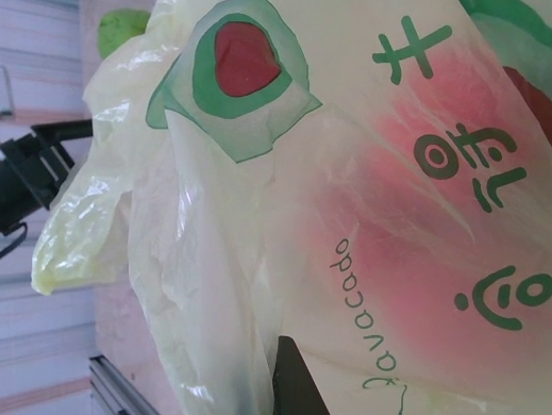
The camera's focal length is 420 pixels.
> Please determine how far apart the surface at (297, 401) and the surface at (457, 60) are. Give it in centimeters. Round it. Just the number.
17
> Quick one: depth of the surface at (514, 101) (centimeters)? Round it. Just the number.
17
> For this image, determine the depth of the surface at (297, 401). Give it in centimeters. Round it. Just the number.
7
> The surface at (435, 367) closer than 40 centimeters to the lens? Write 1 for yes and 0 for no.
1
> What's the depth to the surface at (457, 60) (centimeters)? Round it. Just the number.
18
